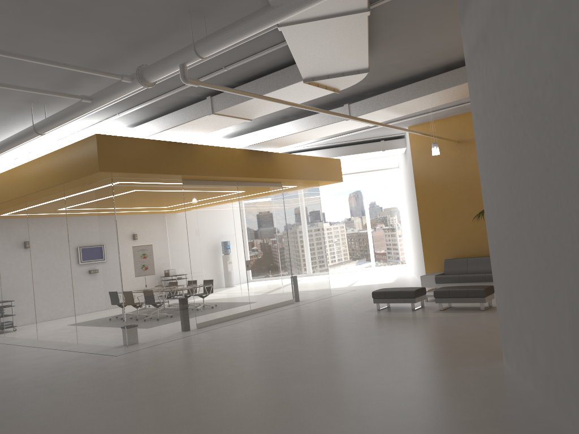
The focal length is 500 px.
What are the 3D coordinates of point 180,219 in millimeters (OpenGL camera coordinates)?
(-2363, -55, -10887)

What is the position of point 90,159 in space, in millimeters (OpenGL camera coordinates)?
(-3629, 1058, -9156)

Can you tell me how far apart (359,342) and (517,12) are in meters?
5.24

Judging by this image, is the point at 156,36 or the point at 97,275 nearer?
the point at 156,36

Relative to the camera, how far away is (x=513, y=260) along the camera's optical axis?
5.00m

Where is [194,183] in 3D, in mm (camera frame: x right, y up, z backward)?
(-2137, 746, -11315)

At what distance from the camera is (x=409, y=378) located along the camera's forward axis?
5.64 meters

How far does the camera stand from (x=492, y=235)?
5.72m

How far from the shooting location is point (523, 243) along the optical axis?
4593 millimetres

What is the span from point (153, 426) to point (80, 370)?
3.58 metres

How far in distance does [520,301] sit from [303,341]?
4.20m

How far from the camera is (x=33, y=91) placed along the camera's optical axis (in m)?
6.71

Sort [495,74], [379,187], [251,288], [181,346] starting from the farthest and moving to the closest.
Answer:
[379,187], [251,288], [181,346], [495,74]

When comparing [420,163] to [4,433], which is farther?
[420,163]

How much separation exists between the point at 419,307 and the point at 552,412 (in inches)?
243

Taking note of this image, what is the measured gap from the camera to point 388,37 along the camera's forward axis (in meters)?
7.37

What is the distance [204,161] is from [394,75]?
173 inches

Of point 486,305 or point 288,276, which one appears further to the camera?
point 288,276

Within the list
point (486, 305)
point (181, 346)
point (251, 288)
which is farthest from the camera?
point (251, 288)

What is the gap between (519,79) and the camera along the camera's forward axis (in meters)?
4.17

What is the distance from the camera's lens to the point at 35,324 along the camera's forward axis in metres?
11.9

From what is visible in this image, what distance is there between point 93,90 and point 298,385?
5.78m

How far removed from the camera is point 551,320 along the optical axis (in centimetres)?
409
